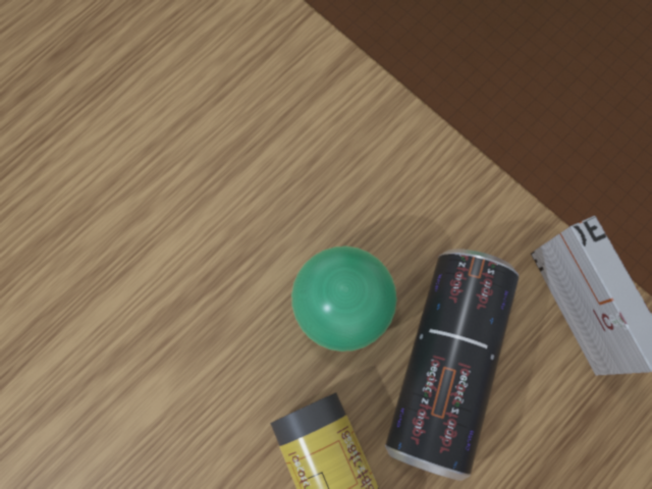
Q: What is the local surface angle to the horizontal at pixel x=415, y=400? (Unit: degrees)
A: 47
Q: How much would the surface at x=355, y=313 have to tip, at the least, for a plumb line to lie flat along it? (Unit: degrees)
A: 65
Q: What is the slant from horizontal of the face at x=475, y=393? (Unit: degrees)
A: 30
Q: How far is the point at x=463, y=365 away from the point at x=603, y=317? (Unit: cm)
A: 9
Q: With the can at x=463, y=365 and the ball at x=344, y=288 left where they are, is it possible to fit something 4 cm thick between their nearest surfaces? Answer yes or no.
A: No
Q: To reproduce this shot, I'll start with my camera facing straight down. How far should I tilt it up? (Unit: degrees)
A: 14
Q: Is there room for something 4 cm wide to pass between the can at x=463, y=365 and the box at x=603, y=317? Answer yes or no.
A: No
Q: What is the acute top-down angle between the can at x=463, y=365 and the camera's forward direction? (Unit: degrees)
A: 18
